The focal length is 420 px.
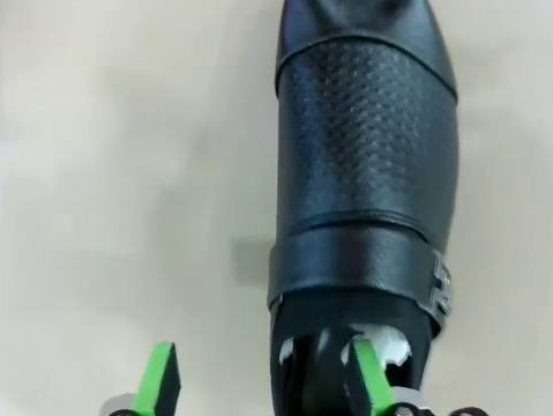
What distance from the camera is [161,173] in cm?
23.8

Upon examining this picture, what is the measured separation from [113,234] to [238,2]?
16.0 cm

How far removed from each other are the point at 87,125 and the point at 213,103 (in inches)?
3.33

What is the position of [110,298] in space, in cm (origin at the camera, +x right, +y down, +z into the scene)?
(-11.5, 6.2, 26.8)

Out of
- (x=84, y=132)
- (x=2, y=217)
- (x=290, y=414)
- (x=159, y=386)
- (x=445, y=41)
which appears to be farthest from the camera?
(x=2, y=217)

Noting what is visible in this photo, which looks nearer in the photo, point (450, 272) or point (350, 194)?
point (350, 194)

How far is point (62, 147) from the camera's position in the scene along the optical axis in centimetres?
24.6

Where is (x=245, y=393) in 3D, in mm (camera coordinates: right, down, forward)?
(-21, 127, 267)

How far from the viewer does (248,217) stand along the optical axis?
235mm

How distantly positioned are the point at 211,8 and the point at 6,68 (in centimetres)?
15.6

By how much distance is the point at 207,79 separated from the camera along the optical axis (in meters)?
0.219

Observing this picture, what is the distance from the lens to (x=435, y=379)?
0.239 m

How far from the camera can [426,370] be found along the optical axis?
238 mm

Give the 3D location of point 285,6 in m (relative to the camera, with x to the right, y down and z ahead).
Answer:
(0.005, -0.094, 0.179)

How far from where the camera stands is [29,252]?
0.273m

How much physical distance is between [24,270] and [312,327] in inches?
9.93

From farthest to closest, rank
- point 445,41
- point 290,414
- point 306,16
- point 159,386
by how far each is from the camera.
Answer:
point 445,41 > point 306,16 > point 290,414 > point 159,386

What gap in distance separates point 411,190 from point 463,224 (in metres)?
0.088

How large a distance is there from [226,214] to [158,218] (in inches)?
1.72

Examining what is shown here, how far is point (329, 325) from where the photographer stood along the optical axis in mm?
131

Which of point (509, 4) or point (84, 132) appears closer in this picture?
point (509, 4)

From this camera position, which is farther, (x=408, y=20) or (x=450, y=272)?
(x=450, y=272)

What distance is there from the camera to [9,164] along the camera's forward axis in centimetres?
25.7
